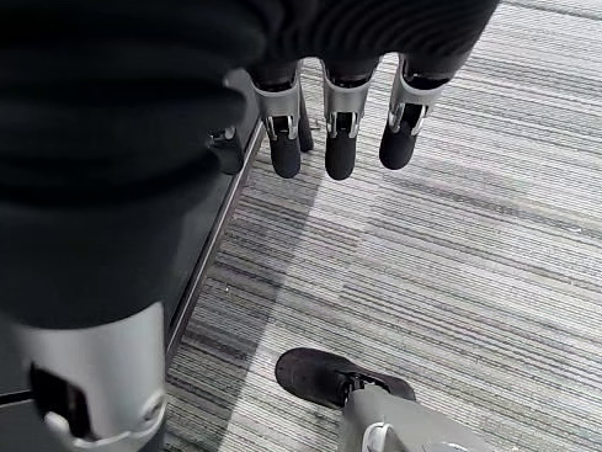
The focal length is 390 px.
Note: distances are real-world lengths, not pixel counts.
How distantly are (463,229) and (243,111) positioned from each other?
0.543 meters

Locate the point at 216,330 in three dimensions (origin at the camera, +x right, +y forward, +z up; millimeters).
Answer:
(-135, 603, -166)

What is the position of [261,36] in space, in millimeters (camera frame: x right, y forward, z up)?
(-7, 72, 33)

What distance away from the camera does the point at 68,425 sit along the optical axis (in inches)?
2.98

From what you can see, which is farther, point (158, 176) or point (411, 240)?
point (411, 240)

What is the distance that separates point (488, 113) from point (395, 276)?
0.945ft

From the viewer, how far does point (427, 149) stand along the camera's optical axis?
615 millimetres

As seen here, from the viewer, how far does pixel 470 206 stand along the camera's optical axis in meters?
0.573

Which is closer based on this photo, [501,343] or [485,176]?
[501,343]

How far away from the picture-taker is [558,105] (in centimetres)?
59.2

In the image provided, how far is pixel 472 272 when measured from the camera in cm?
54.5

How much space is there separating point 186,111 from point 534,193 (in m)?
0.606

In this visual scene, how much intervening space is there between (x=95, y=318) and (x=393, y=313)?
1.707 ft

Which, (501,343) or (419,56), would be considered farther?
(501,343)

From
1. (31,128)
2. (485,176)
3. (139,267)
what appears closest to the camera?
(31,128)

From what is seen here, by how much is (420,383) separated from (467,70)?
19.19 inches

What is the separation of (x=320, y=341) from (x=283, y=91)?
1.533ft

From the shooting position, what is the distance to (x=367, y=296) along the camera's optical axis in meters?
0.566

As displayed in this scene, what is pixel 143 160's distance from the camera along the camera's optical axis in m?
0.064

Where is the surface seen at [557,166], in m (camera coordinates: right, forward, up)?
(0.366, 0.565, 0.083)

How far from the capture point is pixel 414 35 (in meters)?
0.081

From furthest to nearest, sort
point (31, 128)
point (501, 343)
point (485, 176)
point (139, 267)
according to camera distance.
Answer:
point (485, 176) → point (501, 343) → point (139, 267) → point (31, 128)

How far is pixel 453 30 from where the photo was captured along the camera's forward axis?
8.2 cm
